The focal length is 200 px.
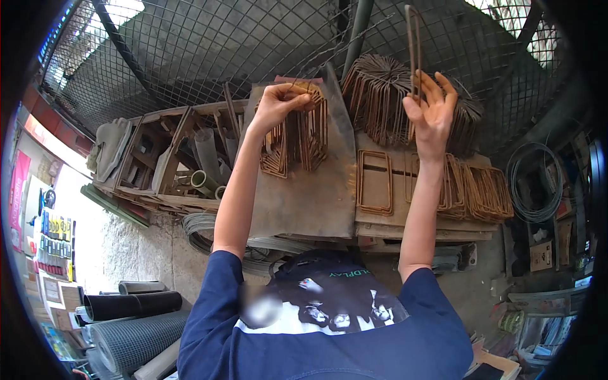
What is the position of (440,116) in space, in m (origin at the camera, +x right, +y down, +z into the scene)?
(0.198, -0.107, 0.221)

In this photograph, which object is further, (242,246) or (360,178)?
(360,178)

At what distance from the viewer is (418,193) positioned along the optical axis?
302 millimetres

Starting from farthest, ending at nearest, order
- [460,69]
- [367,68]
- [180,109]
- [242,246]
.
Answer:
[180,109] > [460,69] > [367,68] > [242,246]

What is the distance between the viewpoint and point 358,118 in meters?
0.599

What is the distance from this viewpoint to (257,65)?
835 millimetres

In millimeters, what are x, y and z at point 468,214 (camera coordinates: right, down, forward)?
(531, 83, 466)

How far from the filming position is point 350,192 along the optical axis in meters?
0.526

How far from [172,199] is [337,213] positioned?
2.603 ft

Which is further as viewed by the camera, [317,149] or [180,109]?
[180,109]

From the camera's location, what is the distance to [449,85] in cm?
20.4

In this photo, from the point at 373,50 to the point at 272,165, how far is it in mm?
689

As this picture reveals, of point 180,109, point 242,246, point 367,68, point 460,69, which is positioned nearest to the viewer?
point 242,246

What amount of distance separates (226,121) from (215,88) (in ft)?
0.801

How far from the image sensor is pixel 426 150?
24.0cm

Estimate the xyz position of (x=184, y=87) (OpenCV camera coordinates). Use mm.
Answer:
(-807, -677, 975)

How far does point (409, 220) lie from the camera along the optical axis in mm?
336

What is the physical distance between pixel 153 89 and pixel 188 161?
647 mm

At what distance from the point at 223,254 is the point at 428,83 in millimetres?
452

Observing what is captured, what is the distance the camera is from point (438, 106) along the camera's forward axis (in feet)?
0.749

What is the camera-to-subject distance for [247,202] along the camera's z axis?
0.359 meters

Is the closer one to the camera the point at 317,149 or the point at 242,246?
the point at 242,246

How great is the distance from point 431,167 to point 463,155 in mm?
565
